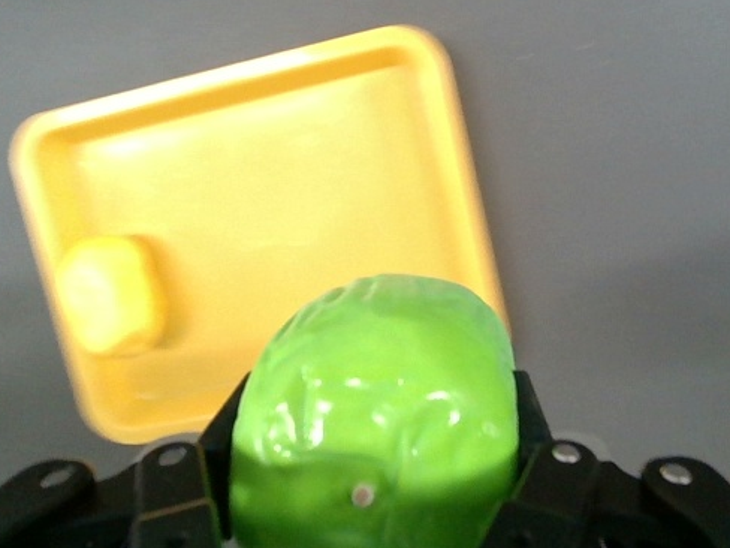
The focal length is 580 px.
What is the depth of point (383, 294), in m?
0.126
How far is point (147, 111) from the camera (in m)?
0.430
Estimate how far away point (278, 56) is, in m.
0.409
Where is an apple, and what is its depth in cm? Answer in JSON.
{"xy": [374, 409], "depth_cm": 10.5}
